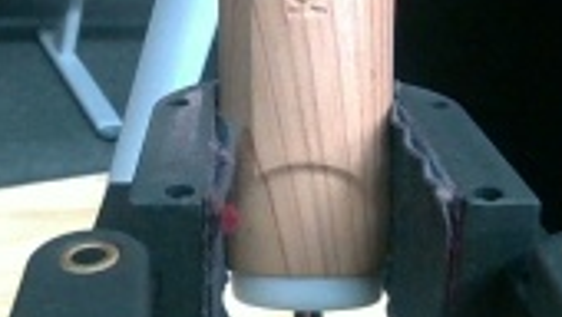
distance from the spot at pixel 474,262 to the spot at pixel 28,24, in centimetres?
204.2 cm
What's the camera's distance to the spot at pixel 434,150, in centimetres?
8.9 cm
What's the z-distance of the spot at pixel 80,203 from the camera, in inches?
20.8 in
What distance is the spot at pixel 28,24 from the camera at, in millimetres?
1948 mm
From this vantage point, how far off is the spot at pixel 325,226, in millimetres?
98 mm
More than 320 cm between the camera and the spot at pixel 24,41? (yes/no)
No
